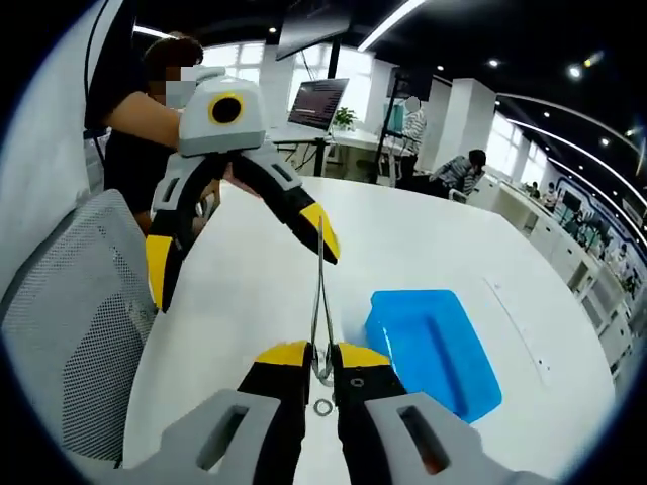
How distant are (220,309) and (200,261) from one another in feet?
0.340

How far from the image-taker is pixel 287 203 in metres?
0.167

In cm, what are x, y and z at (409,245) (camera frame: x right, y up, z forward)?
(17.8, 0.3, 42.5)

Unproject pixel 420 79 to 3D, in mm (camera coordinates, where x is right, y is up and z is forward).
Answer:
(776, 1363, 1217)

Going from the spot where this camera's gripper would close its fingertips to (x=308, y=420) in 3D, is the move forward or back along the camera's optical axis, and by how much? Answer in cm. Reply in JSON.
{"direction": "forward", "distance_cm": 2.3}

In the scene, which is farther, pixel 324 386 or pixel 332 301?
pixel 332 301

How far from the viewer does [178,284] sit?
0.247 metres

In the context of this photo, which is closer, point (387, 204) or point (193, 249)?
point (193, 249)

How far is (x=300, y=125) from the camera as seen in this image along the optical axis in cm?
82.6

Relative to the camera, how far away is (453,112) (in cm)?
304.1

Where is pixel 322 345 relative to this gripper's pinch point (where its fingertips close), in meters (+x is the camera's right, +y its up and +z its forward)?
(-0.006, -0.049, 0.096)

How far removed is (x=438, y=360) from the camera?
8.35 inches

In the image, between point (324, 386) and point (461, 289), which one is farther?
point (461, 289)

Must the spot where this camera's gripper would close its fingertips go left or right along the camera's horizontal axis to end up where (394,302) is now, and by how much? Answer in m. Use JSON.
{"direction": "right", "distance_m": 0.078}

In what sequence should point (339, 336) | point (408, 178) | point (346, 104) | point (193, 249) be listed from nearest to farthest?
point (339, 336), point (193, 249), point (408, 178), point (346, 104)

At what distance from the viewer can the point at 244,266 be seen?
303 millimetres

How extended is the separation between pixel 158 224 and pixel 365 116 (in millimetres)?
4468

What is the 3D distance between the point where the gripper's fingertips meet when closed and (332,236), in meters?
0.082

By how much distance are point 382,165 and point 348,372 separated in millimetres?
2452

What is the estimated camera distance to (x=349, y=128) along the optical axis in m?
2.811

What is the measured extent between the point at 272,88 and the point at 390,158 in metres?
3.019

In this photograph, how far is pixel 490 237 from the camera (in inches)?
21.78

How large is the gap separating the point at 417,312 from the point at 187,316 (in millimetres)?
294

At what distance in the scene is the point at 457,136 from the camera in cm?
308.6

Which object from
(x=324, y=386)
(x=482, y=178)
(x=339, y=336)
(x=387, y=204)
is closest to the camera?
(x=324, y=386)

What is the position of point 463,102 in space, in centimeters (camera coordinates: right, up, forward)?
(261.3, 271.4, 270.5)

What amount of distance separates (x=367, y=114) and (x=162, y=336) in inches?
178.03
